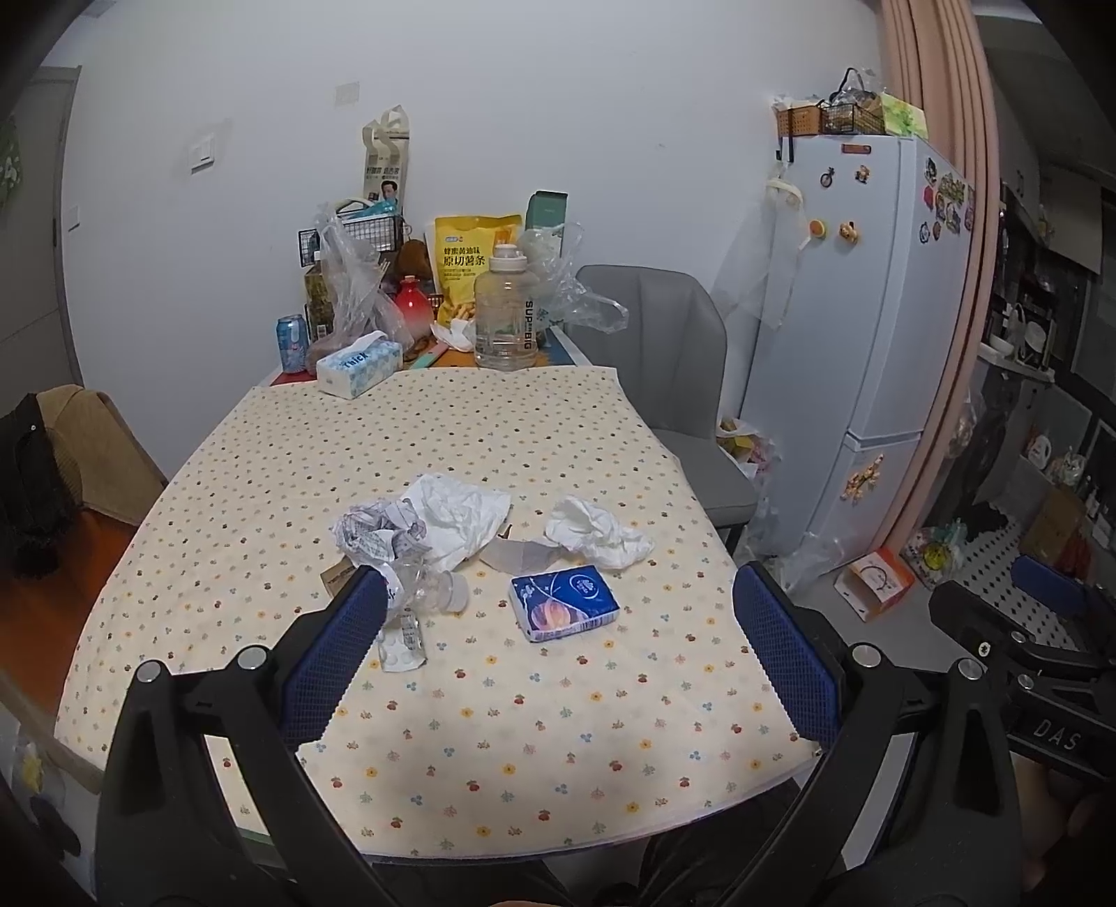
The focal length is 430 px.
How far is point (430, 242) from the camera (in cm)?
102.4
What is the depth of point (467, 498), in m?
0.397
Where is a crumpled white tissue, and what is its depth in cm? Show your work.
Location: (597, 534)
Opposite edges: (549, 516), (647, 556)
Size in pixels = sqrt((647 - 549)**2 + (556 - 516)**2) = 106 px
Real size ~ 9.8 cm
Depth = focal length * real size / size in pixels = 430 * 9.8 / 106 = 39.8 cm
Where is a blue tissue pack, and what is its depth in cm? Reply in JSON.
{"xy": [566, 604], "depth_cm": 31.7}
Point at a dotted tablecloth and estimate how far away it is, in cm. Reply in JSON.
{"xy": [489, 740], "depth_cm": 22.9}
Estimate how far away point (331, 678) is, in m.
0.075
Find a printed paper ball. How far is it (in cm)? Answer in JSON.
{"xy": [374, 531], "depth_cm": 30.2}
